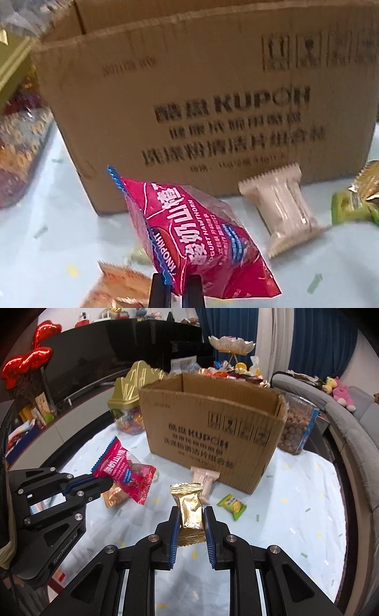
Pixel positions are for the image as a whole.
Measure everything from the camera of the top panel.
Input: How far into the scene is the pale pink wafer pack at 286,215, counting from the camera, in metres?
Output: 0.228 m.
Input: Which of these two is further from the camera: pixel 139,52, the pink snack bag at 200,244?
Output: Pixel 139,52.
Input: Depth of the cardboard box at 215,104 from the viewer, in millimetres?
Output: 224 mm.
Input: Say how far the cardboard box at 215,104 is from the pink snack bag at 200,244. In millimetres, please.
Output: 126 mm.
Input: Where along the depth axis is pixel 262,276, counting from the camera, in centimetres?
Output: 13.7 cm.
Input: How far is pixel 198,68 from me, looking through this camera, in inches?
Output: 8.1 in.
